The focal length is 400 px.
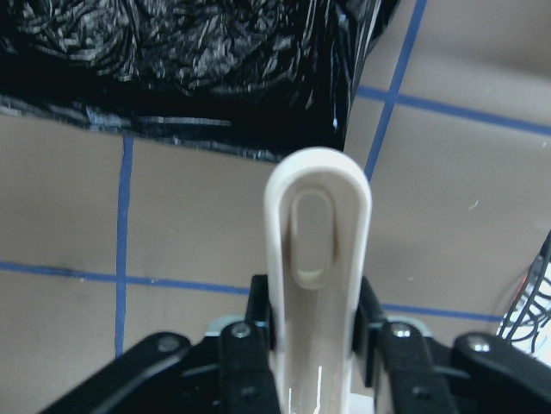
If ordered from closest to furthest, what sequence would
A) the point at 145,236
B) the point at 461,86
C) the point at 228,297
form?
the point at 461,86
the point at 145,236
the point at 228,297

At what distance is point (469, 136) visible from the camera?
0.387m

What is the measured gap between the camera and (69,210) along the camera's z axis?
38.3 centimetres

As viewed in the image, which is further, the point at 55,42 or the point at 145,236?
the point at 145,236

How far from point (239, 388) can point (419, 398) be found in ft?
0.123

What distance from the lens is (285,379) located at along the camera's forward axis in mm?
163

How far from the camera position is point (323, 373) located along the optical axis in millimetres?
162

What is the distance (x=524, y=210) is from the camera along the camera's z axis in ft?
1.382

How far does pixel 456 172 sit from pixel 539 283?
190 mm

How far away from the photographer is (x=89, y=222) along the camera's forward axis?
0.389 metres

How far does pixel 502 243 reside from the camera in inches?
17.09

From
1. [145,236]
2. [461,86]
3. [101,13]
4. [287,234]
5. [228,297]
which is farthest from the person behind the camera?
[228,297]

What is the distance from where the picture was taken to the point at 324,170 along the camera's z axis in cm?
12.4

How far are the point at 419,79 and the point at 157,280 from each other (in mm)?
325

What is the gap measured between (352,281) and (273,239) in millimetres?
31

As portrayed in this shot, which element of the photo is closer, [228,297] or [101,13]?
[101,13]

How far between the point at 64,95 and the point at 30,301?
222 millimetres

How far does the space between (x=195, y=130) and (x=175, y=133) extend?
1.8 centimetres

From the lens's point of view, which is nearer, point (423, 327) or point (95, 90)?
point (423, 327)

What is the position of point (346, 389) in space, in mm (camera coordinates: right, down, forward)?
(26, 70, 153)

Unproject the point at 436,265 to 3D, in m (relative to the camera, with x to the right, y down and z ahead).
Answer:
(0.171, 0.065, 0.436)

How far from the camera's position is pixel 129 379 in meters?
0.089

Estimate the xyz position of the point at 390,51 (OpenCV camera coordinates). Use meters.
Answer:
(0.098, -0.137, 0.353)
